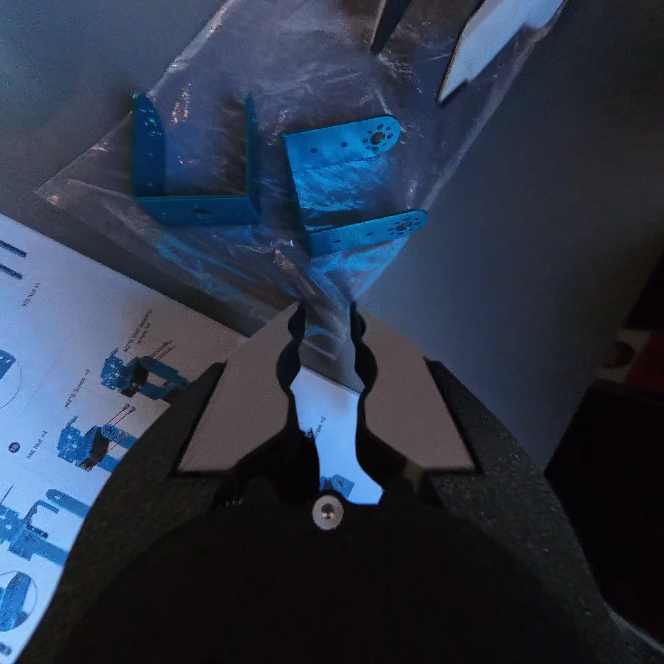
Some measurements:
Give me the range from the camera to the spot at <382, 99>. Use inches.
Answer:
About 6.6 inches
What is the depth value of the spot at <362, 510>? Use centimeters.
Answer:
About 5.2 centimeters
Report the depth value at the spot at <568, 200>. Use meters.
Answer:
About 0.168 meters
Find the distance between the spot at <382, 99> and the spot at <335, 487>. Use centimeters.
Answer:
About 22.5 centimeters
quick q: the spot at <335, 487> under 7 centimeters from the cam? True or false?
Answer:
False
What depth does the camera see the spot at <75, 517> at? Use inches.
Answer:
About 5.4 inches
